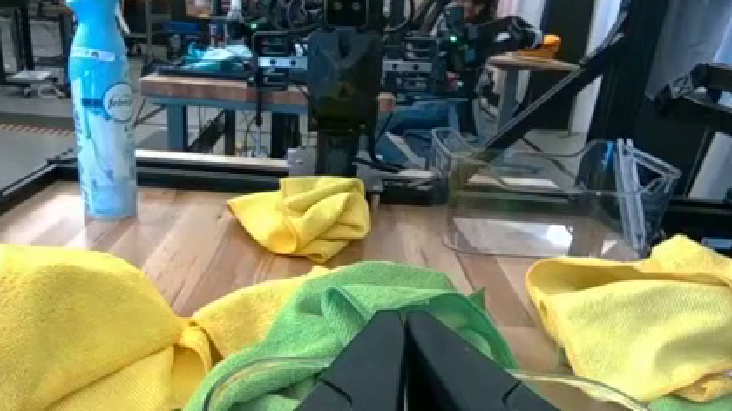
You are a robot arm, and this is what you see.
I need to know which is nearer the camera, point (386, 319) or point (267, 46). Tell me briefly.
Going with point (386, 319).

i need the depth for point (216, 410)
A rough figure will do. Tell me briefly.
0.30 m from the camera.

Is point (386, 166) at less than 1 m from the camera? Answer yes or no.
Yes

Is it point (173, 89) or point (44, 173) that's farther from the camera? Answer in a sentence.
Point (173, 89) sits farther back.

Camera distance of point (657, 234)? A rough figure will do. Tell me briefly.
Looks like 0.70 m.

